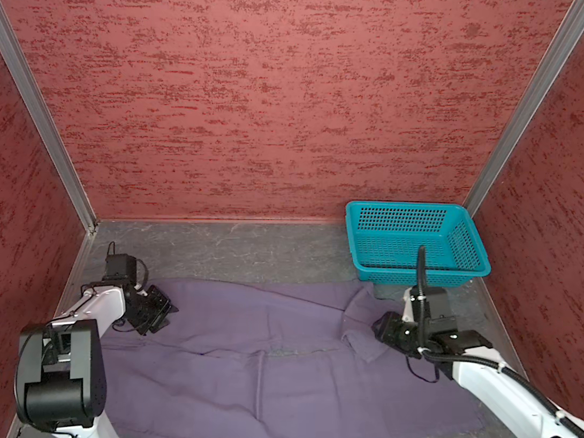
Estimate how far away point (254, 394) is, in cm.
86.8
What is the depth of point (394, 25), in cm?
82.0
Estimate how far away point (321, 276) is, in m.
1.107
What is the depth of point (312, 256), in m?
1.155
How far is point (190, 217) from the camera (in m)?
1.263
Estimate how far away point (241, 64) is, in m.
0.881
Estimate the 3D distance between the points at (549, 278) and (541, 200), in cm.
18.6
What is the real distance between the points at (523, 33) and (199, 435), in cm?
111.8
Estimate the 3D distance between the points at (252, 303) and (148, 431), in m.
0.397
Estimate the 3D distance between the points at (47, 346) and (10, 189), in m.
0.528
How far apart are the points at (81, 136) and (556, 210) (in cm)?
118.5
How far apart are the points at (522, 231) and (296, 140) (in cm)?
62.9
